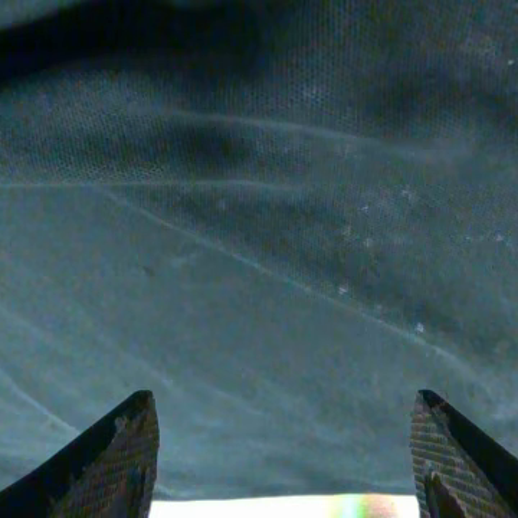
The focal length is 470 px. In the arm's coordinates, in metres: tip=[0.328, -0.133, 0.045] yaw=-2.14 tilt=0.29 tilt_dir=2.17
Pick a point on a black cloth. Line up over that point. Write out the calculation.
Black cloth: pixel (285, 210)
Spot straight below the gripper: (307, 251)
Offset right in the picture: about -0.007 m
Offset up in the picture: about 0.015 m
Picture right, in the arm's axes = (cos(yaw), sin(yaw)) = (cos(-2.14), sin(-2.14)) = (-0.539, -0.842)
Picture up, in the arm's axes = (-sin(yaw), cos(yaw)) = (0.842, -0.539)
Move = offset right * picture right + offset up * picture up = -0.007 * (-0.539, -0.842) + 0.015 * (0.842, -0.539) = (0.016, -0.002) m
Target = tip + move = (0.328, -0.133) + (0.016, -0.002) = (0.344, -0.135) m
Length of the move = sqrt(0.016^2 + (-0.002)^2) = 0.016 m
Lined up before the move (within 0.02 m)? 0.016 < 0.02, so yes
